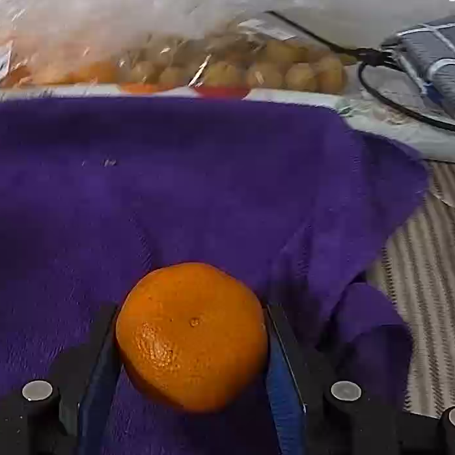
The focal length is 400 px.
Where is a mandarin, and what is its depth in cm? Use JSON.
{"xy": [192, 334], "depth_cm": 9.5}
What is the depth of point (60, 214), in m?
0.201
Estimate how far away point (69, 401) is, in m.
0.074
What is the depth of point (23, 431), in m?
0.063
